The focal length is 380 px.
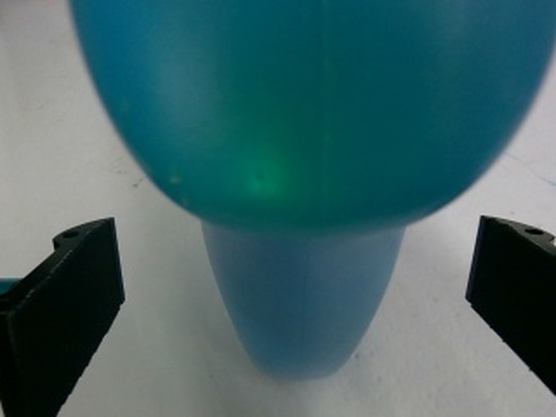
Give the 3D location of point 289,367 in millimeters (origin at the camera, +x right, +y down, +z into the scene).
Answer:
(4, 65, 156)

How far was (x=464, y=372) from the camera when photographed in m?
0.156

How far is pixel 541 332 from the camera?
3.08 inches

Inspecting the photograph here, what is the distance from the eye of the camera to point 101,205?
201 mm

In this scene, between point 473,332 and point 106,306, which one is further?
point 473,332

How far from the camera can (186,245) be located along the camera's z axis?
7.38 inches

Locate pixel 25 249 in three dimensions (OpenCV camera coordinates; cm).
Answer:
(-13.3, 2.2, 18.9)

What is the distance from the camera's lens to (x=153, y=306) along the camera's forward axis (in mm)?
173

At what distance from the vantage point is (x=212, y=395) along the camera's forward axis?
0.504 feet

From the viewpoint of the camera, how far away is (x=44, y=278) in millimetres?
66

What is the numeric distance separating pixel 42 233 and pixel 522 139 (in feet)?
0.865

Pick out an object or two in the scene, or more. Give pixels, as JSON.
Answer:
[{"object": "bottle", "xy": [311, 105]}]

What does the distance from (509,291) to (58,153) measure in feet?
0.768

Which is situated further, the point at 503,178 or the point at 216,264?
the point at 503,178

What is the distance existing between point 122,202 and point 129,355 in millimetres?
81

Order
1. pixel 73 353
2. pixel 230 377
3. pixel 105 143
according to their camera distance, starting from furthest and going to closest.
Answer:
1. pixel 105 143
2. pixel 230 377
3. pixel 73 353

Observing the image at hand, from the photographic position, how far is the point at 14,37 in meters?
0.280

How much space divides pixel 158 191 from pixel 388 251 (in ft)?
0.401
